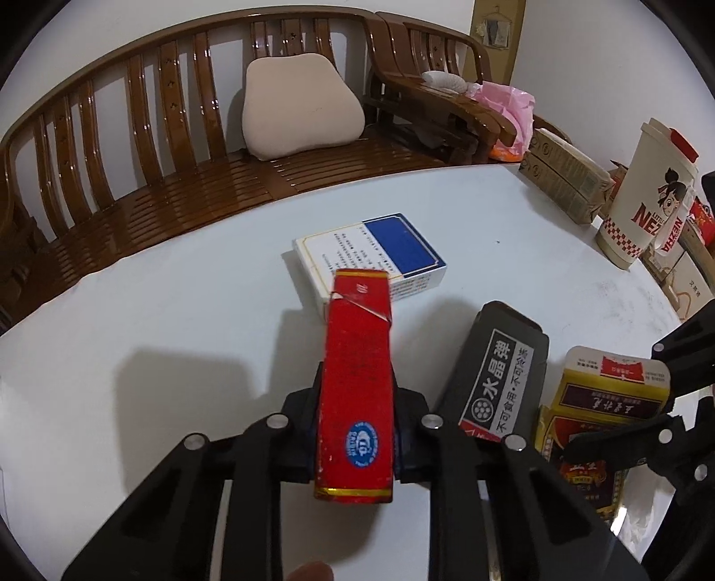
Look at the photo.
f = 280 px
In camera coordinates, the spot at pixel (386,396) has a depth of 8.3 cm.
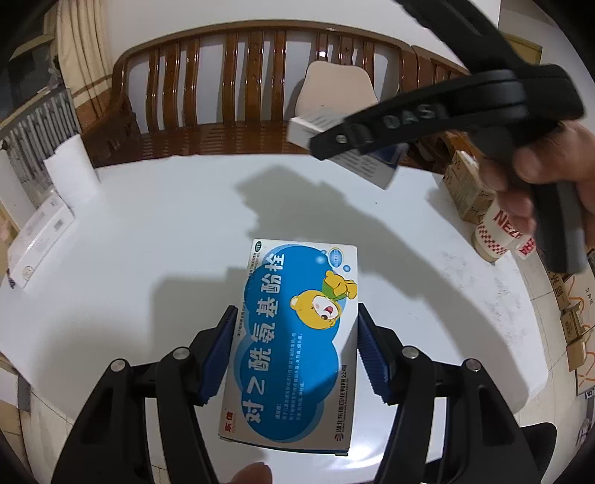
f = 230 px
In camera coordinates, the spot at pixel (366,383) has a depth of 18.0 cm.
